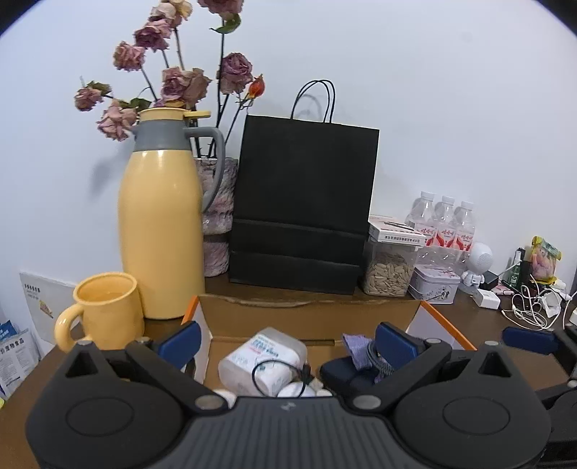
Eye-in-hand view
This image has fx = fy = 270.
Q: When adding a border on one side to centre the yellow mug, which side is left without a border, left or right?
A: right
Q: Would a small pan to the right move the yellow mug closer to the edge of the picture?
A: yes
